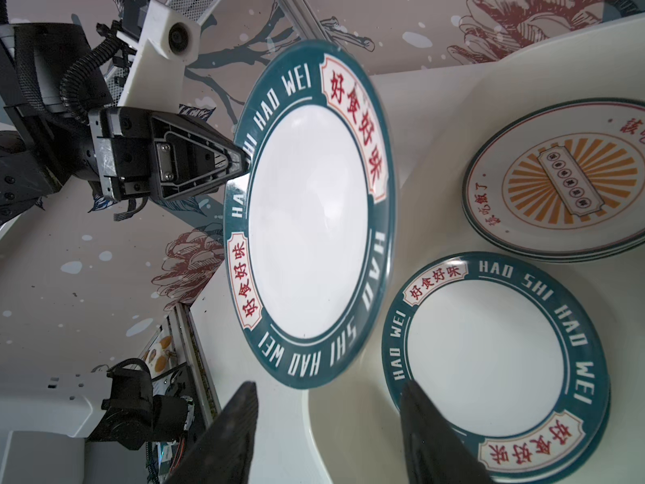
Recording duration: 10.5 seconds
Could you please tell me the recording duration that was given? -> The recording duration given was 10.5 seconds.
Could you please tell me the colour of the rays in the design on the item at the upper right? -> The rays are orange-yellow.
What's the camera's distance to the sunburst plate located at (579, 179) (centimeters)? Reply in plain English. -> The estimated depth of the sunburst plate located at (579, 179) from the camera is 26.9cm.
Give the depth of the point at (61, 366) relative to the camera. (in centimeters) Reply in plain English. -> The range from the camera to the point at (61, 366) is 65.0cm.
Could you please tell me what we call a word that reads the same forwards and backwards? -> It is called a palindrome.
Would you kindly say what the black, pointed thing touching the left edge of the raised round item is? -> It is a black robot gripper.
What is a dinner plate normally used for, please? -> Serving and eating food.
